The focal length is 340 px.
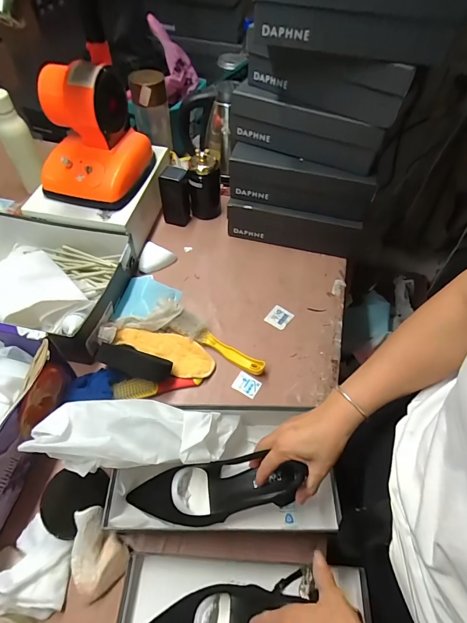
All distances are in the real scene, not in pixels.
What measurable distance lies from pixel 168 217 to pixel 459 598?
2.614 ft

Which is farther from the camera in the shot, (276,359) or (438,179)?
(438,179)

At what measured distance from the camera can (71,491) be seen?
1.608 feet

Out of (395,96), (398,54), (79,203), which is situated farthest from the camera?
(79,203)

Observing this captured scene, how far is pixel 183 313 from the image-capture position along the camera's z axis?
661mm

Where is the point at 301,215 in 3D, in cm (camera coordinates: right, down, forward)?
(14.9, -21.0, 75.9)

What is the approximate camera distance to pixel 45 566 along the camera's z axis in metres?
0.446

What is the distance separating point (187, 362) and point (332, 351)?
276mm

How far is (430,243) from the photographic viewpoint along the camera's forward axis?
1007 mm

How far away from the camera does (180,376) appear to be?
61.9cm

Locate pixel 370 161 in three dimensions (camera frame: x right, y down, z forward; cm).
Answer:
(26.5, -28.8, 66.4)

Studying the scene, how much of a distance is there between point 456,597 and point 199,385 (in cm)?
42.9

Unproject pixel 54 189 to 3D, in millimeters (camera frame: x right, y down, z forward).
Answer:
(-364, -248, 702)

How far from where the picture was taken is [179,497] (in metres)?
0.475

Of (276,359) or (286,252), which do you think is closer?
(276,359)

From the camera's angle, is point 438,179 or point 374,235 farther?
point 374,235

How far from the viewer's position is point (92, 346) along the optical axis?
0.620 m

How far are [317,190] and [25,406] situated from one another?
637 millimetres

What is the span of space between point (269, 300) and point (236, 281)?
0.089 meters

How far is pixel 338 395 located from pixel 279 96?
56.7 cm

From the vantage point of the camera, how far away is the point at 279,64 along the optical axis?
60.1 centimetres

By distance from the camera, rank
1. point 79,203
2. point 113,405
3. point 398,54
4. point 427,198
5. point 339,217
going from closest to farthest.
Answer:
point 113,405 < point 398,54 < point 79,203 < point 339,217 < point 427,198

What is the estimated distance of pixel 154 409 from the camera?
47.7cm
